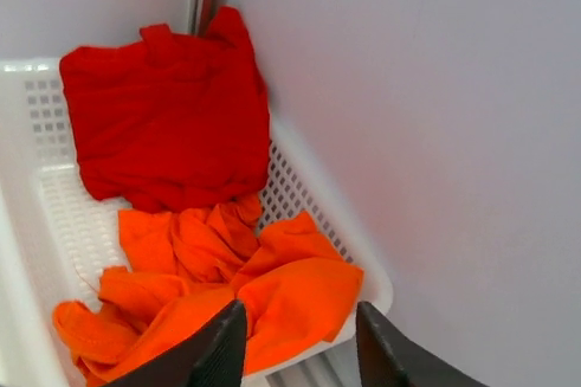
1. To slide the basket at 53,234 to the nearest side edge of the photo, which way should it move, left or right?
left
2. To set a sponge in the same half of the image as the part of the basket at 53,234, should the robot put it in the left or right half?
left
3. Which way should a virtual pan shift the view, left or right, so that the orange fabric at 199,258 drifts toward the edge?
right
